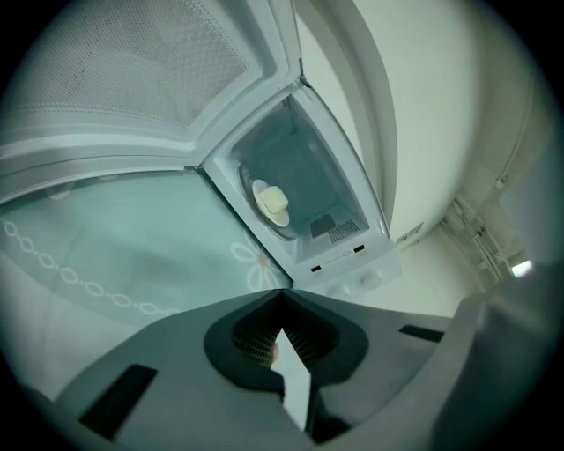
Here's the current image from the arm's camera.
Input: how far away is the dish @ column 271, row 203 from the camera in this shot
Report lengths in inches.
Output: The estimated depth of the dish @ column 271, row 203 from the camera is 11.0 in.
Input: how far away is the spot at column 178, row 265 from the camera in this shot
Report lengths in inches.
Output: The estimated depth of the spot at column 178, row 265 from the camera is 5.3 in.
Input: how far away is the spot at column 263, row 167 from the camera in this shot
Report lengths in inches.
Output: The estimated depth of the spot at column 263, row 167 from the camera is 17.6 in.
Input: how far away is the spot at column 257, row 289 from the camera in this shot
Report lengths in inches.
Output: The estimated depth of the spot at column 257, row 289 from the camera is 9.0 in.
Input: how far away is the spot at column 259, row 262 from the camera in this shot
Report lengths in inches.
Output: The estimated depth of the spot at column 259, row 262 from the camera is 10.9 in.
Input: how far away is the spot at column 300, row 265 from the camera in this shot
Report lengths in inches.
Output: The estimated depth of the spot at column 300, row 265 from the camera is 11.5 in.
